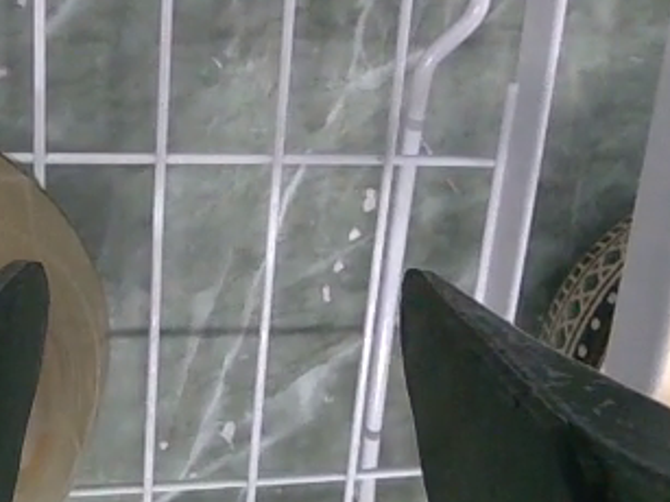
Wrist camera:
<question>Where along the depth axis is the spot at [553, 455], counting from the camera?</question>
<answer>About 3.4 in.</answer>
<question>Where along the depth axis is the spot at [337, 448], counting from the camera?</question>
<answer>About 10.8 in.</answer>
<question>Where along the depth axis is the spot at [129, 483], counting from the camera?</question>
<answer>About 10.3 in.</answer>
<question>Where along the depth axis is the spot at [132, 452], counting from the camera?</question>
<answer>About 10.1 in.</answer>
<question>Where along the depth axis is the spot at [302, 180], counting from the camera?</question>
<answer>About 9.5 in.</answer>
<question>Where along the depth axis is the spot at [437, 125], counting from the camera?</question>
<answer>About 9.7 in.</answer>
